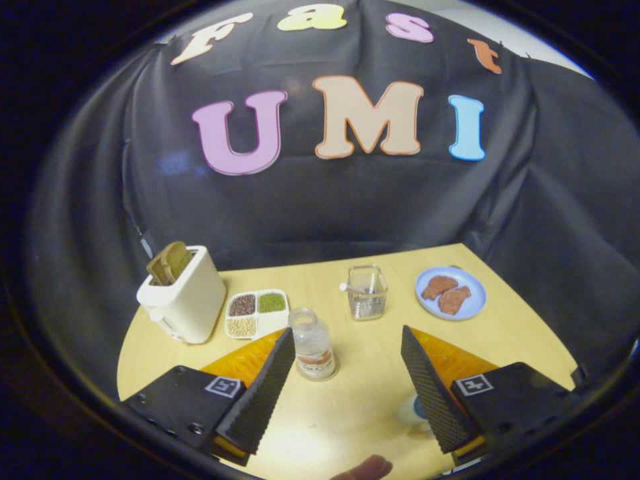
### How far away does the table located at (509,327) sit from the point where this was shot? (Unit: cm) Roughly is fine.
33 centimeters.

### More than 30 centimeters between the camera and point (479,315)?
Yep.

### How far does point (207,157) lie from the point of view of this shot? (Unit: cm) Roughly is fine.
56 centimeters.

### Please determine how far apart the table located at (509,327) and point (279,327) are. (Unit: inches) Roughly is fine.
21 inches.

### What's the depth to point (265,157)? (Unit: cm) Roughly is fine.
59 centimeters.

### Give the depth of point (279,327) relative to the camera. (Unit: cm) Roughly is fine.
42 centimeters.

